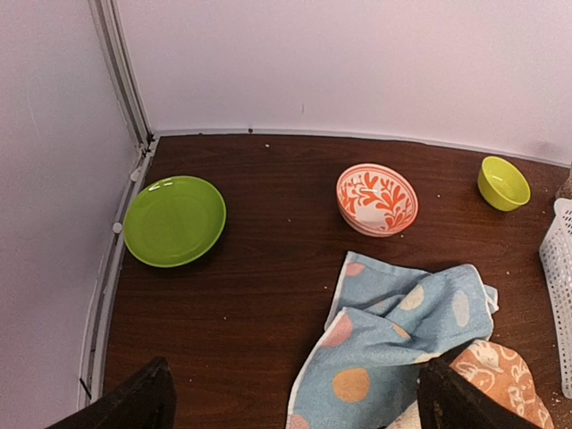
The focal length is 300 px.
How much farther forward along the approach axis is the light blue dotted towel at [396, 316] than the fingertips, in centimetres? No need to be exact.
19 cm.
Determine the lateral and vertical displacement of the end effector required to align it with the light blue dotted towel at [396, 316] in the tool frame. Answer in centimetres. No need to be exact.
12 cm right / 15 cm down.
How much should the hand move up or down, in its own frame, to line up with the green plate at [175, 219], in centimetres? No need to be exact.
8 cm down.
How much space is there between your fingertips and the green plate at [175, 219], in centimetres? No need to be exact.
36 cm.
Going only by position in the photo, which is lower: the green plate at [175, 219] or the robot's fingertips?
The robot's fingertips.
